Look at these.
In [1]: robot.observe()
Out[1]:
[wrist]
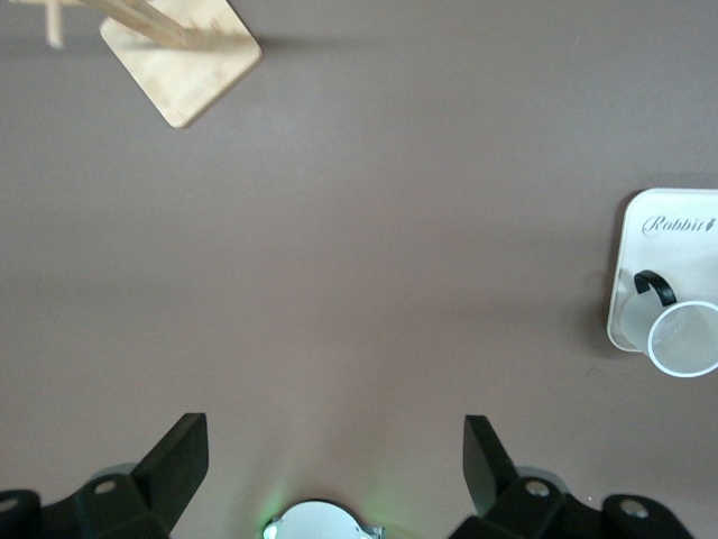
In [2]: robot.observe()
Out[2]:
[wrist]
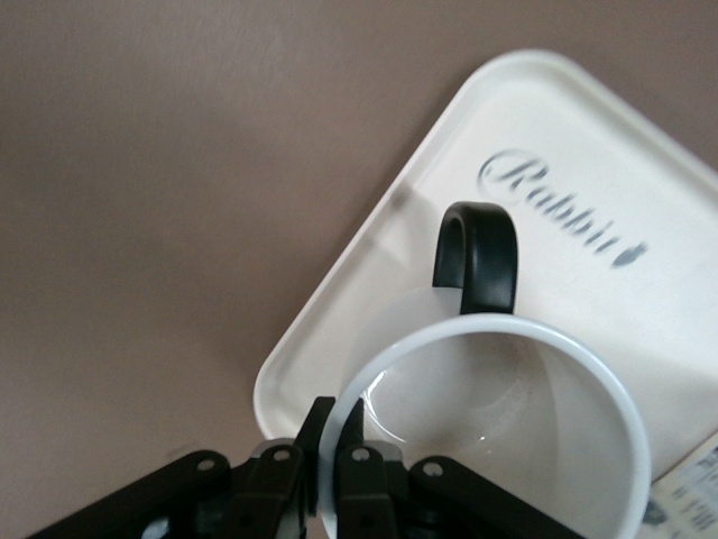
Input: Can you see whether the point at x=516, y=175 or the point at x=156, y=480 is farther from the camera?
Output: point at x=516, y=175
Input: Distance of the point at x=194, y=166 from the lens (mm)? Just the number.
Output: 204
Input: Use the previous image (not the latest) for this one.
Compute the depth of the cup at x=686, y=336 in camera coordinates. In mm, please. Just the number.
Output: 580
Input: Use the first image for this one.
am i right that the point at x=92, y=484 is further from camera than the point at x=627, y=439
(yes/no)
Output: No
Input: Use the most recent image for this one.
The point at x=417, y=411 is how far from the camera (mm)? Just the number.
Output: 190
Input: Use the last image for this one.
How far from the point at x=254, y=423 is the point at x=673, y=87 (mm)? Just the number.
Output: 255
